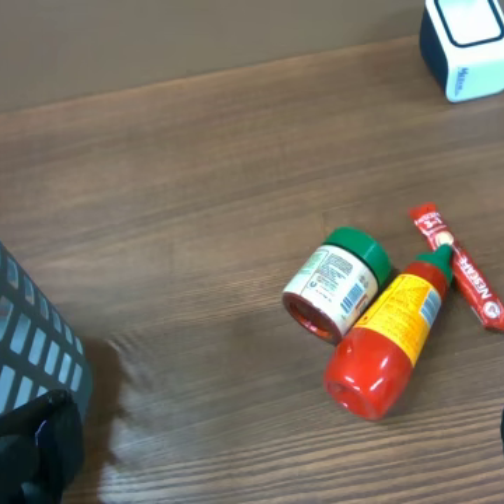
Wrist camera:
- Distance from the end of the fingers to the green lid at 349,238, please.
- 31 cm.
- Distance from the end of the fingers to the red sachet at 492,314, please.
- 36 cm.
